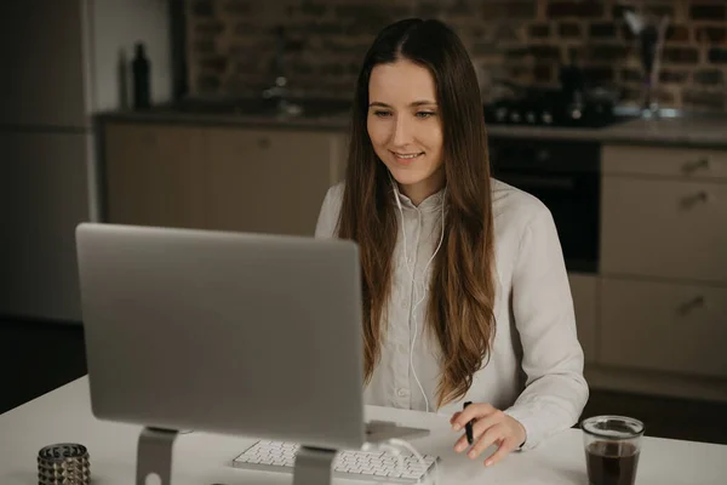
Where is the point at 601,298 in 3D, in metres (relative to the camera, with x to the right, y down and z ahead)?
(0.81, 0.19, 4.12)

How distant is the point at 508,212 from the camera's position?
2168 mm

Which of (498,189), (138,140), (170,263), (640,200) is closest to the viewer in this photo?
(170,263)

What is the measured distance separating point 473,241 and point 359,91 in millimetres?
346

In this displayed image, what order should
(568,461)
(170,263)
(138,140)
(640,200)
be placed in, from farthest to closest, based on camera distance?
(138,140) > (640,200) > (568,461) > (170,263)

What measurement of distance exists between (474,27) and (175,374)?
3445 millimetres

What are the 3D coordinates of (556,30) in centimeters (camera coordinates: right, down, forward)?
(73, -80, 460)

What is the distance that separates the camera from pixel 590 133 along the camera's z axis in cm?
399

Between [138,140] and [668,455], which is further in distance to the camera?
[138,140]

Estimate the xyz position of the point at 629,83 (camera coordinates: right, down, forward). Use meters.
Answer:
(0.99, -0.59, 4.53)

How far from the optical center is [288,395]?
1425 mm

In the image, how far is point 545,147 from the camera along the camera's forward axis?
4.10m

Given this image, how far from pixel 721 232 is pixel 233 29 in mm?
2279

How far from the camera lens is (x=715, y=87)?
14.5 ft

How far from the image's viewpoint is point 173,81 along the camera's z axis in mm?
5172

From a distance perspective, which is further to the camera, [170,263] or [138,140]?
[138,140]

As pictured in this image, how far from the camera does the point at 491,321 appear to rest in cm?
213

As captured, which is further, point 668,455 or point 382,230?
point 382,230

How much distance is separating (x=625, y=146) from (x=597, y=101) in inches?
16.6

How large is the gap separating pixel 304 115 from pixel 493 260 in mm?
2467

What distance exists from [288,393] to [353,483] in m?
0.32

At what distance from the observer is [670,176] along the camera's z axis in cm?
392

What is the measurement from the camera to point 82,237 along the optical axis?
1.49 m
